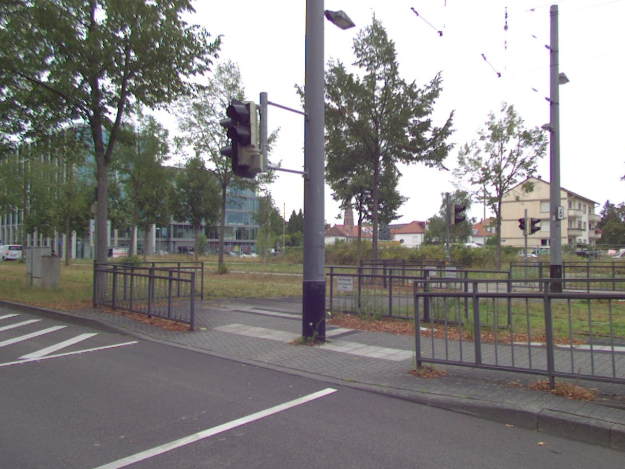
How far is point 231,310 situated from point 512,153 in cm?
2513

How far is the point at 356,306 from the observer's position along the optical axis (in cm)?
971

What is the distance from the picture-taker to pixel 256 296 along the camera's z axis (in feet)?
44.8

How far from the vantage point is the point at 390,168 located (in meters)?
34.0

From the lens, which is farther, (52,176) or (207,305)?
(52,176)

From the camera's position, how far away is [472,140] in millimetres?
30204

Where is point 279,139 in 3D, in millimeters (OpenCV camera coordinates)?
(-1759, -4989, 27603)

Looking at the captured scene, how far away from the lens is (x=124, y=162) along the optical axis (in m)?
31.8

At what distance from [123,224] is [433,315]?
57.6m

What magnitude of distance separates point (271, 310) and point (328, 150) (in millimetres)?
4115

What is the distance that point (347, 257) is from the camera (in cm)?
4882

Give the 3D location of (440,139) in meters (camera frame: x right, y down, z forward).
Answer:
(4.97, -3.60, 19.86)

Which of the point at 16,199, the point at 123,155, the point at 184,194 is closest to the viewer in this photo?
the point at 123,155

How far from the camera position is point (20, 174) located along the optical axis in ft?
152

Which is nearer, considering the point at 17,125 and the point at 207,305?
the point at 207,305

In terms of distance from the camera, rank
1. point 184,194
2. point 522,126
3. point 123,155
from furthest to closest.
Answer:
point 184,194, point 123,155, point 522,126

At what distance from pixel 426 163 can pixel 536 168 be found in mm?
11109

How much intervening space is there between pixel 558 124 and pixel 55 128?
1437cm

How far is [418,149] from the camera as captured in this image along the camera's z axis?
2064 centimetres

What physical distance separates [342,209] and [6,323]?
29199 mm

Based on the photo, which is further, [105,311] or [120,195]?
[120,195]

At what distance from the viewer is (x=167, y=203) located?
160 feet

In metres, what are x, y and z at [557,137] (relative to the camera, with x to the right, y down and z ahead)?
(7.52, -2.90, 15.62)
